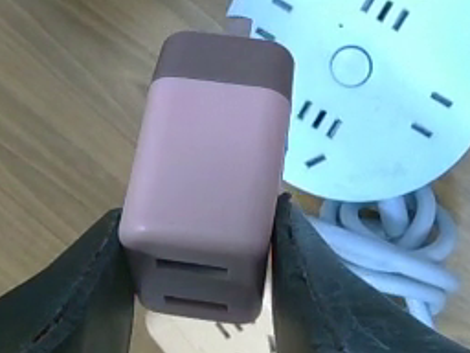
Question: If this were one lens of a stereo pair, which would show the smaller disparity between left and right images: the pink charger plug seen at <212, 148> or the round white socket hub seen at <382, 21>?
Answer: the round white socket hub

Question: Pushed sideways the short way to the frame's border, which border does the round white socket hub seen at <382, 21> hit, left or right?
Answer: right

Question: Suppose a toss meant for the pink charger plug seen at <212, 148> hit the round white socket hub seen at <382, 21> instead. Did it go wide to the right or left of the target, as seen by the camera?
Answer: right

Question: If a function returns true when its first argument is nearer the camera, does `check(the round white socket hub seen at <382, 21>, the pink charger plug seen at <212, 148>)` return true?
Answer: no

